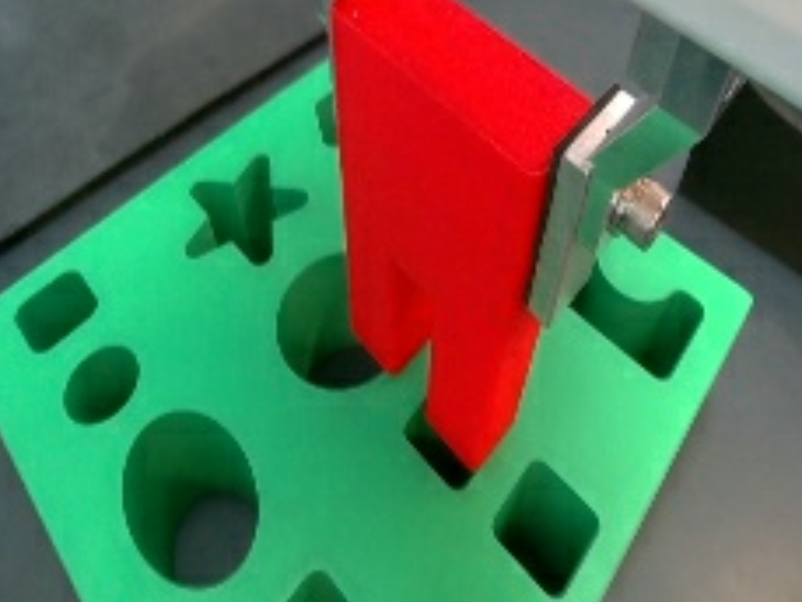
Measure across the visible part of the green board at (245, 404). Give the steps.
Actual size ≈ 24.1 cm
Edge pixels: (15, 287), (605, 587)
Size in the image = √((605 − 15)² + (587 − 287)²) = 662 px
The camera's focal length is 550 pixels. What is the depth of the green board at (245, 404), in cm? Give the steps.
Distance from the camera = focal length × actual size / size in the image = 550 × 24.1 / 662 = 20.0 cm
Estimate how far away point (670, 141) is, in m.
0.10
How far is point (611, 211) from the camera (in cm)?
11.1
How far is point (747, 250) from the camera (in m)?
0.30
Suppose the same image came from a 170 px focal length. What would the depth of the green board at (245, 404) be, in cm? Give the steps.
Distance from the camera = focal length × actual size / size in the image = 170 × 24.1 / 662 = 6.2 cm
